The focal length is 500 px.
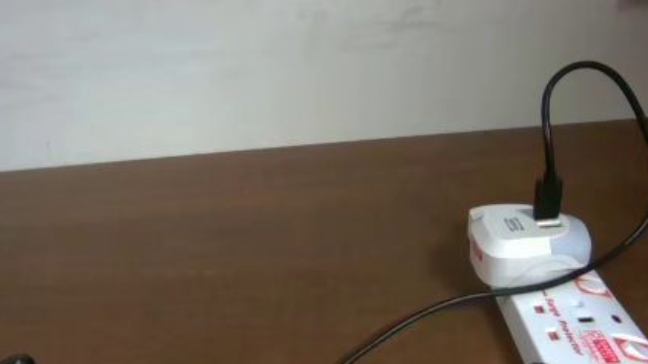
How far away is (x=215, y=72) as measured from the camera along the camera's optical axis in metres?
0.585

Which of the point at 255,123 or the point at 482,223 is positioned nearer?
the point at 482,223

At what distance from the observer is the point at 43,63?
573 mm

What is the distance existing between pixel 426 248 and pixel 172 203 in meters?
0.266

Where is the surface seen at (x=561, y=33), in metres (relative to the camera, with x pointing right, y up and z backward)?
(0.258, 0.163, -0.573)

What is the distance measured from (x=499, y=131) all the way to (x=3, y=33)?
596 millimetres

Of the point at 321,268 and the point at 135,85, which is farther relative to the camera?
the point at 135,85

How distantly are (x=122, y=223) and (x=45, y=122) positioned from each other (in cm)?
22.1

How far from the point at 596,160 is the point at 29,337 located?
1.786 feet

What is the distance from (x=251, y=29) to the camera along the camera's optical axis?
0.565 metres

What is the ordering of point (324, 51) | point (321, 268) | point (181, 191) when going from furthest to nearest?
point (324, 51)
point (181, 191)
point (321, 268)

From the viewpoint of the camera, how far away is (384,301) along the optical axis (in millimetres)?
363

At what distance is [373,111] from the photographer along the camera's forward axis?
1.997 ft

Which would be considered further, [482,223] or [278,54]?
[278,54]

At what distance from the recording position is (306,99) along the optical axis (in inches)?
23.63

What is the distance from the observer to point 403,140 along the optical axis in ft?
2.007

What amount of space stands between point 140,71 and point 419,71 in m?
0.327

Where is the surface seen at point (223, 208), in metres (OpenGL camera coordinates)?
(-0.104, -0.027, -0.504)

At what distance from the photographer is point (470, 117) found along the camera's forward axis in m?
0.614

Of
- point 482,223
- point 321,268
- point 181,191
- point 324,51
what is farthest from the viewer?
point 324,51

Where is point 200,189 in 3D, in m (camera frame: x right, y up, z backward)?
(-0.137, -0.009, -0.543)

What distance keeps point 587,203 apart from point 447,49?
0.227 m

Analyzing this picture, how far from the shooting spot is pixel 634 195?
18.28 inches
